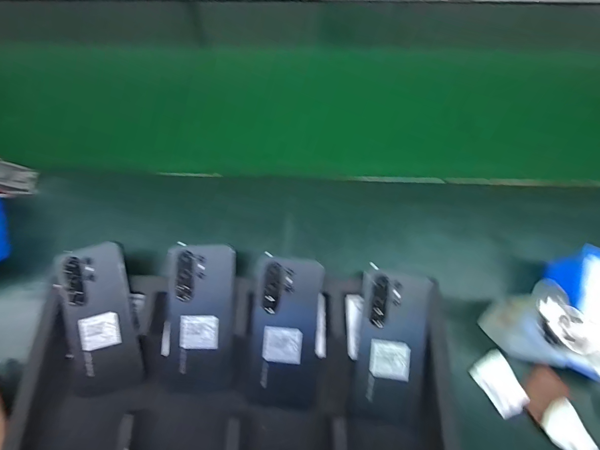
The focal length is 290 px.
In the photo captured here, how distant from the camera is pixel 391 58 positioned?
2.183 feet

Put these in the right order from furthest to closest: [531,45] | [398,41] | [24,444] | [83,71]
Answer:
[398,41] > [531,45] > [83,71] > [24,444]

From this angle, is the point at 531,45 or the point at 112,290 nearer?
the point at 112,290

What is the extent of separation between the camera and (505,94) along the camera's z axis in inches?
22.39

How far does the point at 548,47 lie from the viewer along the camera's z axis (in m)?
0.52

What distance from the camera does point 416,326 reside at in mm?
343

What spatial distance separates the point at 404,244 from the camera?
0.41 m

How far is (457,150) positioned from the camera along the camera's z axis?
0.64m

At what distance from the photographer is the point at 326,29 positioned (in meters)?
0.65

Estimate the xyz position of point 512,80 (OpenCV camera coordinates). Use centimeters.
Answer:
(40.8, -27.8, 55.9)

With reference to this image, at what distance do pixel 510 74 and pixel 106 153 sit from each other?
75.9cm

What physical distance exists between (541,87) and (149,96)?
71.2 cm

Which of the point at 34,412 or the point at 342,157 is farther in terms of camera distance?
the point at 342,157

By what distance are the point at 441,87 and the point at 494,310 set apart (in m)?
0.50

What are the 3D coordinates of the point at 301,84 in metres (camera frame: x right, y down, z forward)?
(0.004, -0.337, 0.700)

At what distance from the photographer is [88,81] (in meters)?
0.43

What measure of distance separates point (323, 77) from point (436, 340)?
0.62 m

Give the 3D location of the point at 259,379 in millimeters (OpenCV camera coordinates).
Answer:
(-47, 178, 337)

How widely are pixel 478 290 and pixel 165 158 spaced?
1.968 feet

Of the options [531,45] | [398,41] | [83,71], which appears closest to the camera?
[83,71]

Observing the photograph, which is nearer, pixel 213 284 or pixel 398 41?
pixel 213 284

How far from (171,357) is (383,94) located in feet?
2.24

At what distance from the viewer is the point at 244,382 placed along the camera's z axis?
0.34 m
